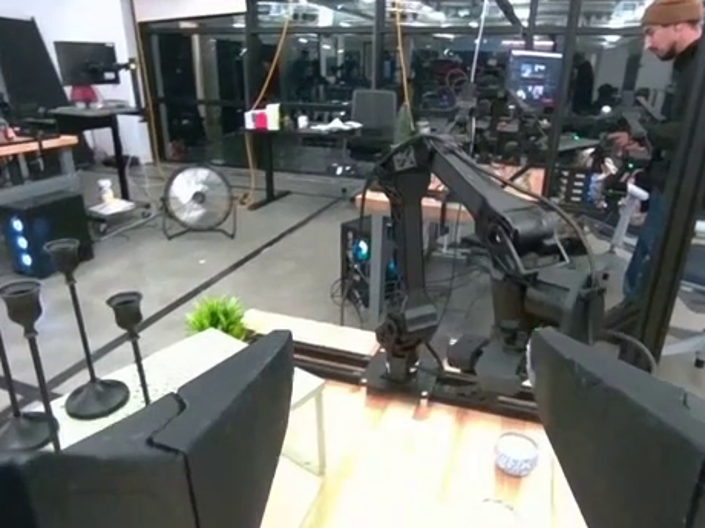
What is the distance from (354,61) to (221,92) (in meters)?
1.072

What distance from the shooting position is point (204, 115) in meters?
4.010

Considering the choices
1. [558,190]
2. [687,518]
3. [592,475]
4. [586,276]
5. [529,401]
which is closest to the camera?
[687,518]

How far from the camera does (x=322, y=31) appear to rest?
3.731 m

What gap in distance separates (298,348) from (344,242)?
6.068 feet

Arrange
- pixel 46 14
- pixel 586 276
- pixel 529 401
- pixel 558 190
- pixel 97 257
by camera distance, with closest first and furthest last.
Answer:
pixel 586 276, pixel 529 401, pixel 558 190, pixel 97 257, pixel 46 14

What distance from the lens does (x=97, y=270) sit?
9.422 feet

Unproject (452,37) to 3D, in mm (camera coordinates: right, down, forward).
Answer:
(680, -1533, 3341)

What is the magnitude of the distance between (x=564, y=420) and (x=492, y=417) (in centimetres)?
85.6

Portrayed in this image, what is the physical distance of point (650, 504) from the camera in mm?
66

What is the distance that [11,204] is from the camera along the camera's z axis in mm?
2798

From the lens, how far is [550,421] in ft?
0.310

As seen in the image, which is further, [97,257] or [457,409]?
[97,257]

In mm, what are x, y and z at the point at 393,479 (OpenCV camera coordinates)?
(60, 320, 728)

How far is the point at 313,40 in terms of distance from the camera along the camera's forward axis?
3.761 meters

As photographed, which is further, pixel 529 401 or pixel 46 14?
pixel 46 14

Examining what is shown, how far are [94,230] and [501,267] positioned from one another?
3.456 m

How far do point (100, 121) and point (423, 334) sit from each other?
3039 mm

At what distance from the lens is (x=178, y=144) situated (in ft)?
13.449

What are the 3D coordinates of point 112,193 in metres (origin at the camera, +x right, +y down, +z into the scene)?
(-1.733, -0.510, 3.648)

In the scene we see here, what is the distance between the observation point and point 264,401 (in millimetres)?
84

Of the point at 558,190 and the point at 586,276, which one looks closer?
the point at 586,276

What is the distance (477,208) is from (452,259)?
8.175ft
